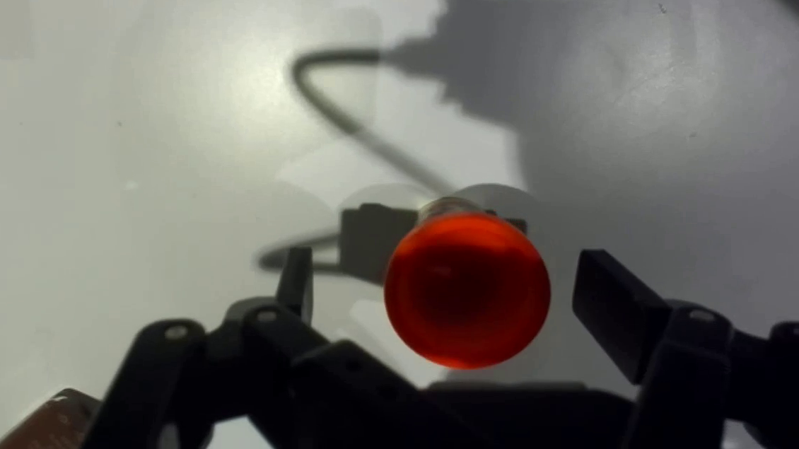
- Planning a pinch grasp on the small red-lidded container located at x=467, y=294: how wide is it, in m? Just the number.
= 0.051
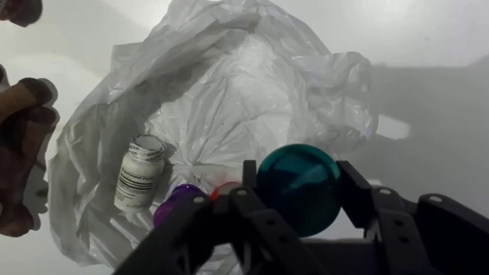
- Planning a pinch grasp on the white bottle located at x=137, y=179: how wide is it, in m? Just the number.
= 0.042
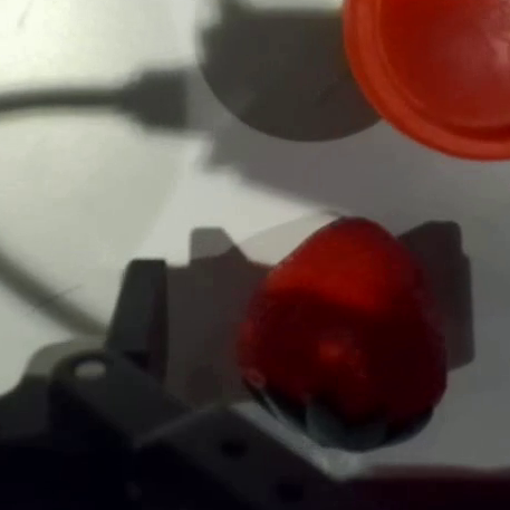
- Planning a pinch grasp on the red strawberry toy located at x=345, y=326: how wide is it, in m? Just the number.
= 0.045
